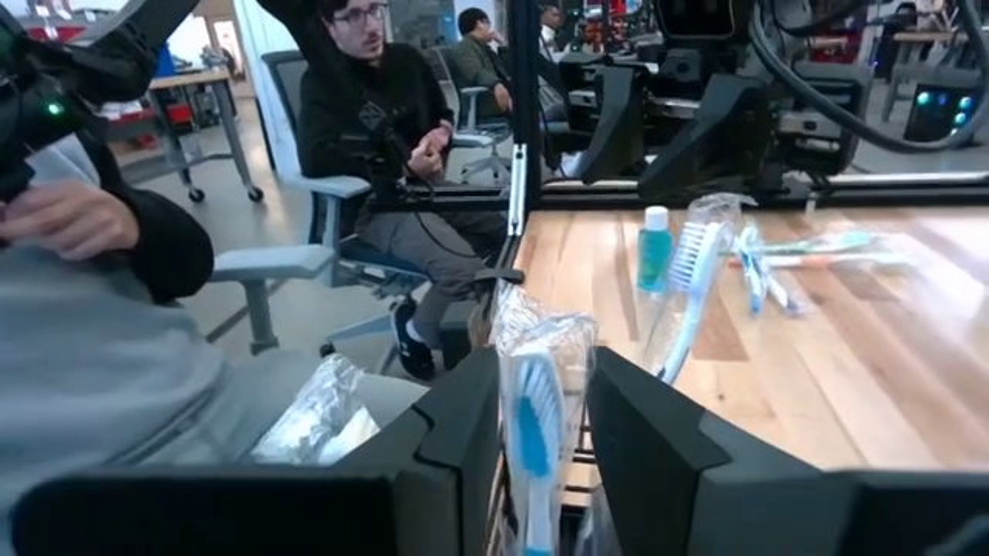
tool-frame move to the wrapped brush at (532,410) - left: 0.3 cm / down: 0.4 cm / back: 1.0 cm
